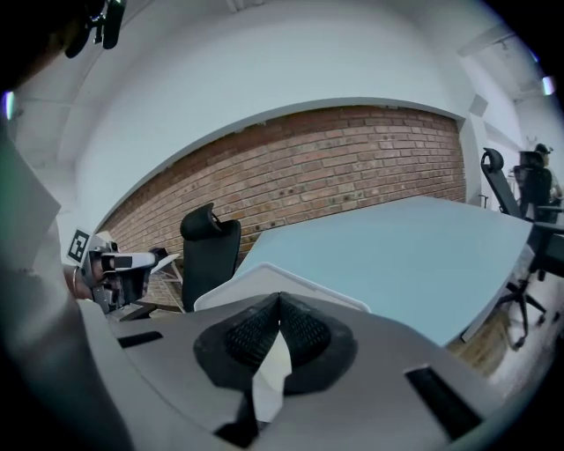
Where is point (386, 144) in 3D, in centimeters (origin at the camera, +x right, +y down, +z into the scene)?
(71.8, -56.9, 68.4)

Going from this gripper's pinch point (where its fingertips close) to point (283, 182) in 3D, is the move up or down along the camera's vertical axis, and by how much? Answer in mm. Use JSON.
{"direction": "up", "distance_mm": 339}

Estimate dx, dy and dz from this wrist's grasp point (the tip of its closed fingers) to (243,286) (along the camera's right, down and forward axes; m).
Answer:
(-0.091, 0.100, 0.217)

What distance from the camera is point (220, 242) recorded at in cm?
62.5

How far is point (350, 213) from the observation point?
2.545 feet

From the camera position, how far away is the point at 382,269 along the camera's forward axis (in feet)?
0.87

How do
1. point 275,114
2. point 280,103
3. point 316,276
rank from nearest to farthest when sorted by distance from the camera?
1. point 316,276
2. point 280,103
3. point 275,114

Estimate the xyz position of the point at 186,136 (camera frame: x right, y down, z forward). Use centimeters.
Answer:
(-60.0, -58.1, 63.6)

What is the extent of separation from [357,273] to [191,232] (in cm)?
80.0

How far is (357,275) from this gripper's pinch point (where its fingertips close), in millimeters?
260

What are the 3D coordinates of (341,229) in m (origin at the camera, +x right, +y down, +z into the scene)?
(0.270, 0.007, 0.569)

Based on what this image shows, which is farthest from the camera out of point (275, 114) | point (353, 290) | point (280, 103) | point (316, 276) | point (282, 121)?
point (282, 121)

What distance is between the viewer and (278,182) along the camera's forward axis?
0.82 metres

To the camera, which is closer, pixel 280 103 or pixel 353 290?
pixel 353 290

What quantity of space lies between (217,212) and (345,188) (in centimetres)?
89.1

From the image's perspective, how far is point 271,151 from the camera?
770 mm

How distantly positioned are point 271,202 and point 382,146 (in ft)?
2.79

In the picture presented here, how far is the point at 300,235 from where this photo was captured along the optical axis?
641 mm

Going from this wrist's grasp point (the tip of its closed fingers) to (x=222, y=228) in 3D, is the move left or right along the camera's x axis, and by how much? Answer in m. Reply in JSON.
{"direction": "left", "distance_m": 0.292}

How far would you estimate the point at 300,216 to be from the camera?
867mm

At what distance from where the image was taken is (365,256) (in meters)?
0.33

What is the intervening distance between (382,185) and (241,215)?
1.01m

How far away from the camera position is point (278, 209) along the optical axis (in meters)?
0.86

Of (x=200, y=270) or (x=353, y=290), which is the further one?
(x=200, y=270)

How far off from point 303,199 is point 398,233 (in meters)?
0.57

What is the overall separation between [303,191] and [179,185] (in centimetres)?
94.2

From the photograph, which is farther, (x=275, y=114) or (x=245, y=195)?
(x=245, y=195)
